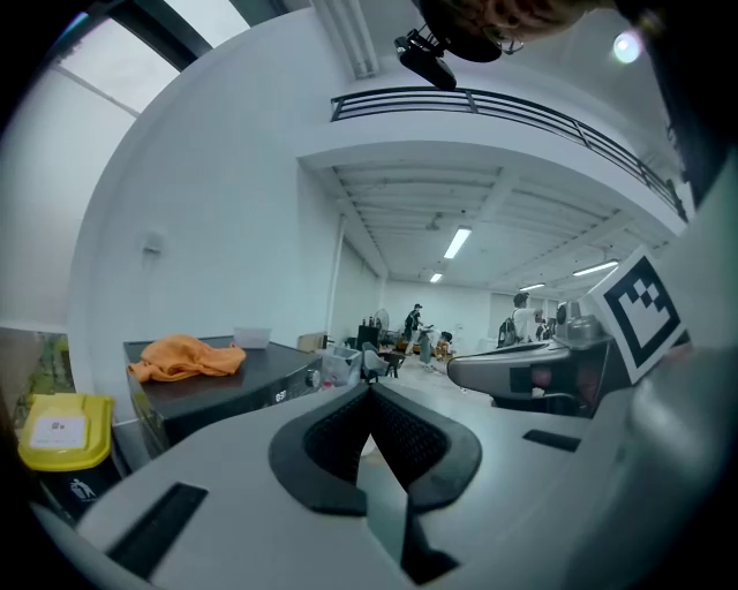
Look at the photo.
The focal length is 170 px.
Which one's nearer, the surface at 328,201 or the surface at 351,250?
The surface at 328,201.
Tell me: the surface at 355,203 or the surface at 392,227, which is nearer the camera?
The surface at 355,203.
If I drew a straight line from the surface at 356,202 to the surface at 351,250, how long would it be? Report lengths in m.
0.99 m.
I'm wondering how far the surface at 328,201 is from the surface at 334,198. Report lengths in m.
0.12 m.
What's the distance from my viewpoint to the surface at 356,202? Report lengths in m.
2.35 m.
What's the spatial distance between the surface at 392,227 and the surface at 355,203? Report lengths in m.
0.85 m.
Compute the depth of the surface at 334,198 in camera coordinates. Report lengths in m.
2.01 m.
